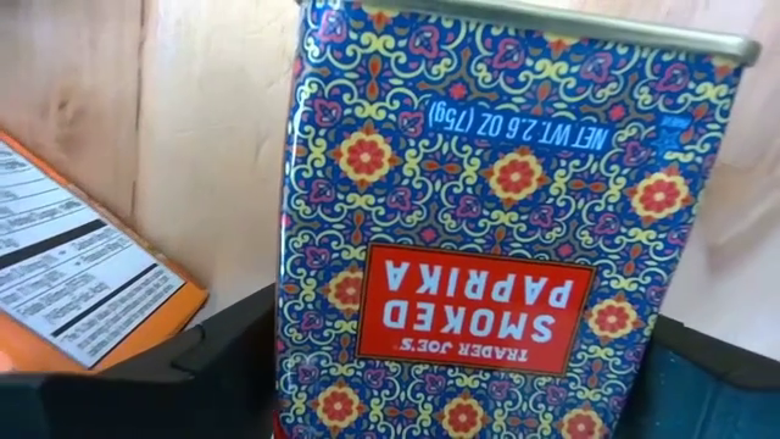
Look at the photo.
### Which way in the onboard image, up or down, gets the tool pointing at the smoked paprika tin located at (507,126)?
up

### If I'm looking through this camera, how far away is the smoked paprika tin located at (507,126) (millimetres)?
56 mm

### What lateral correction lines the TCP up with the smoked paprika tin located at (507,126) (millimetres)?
right: 6 mm

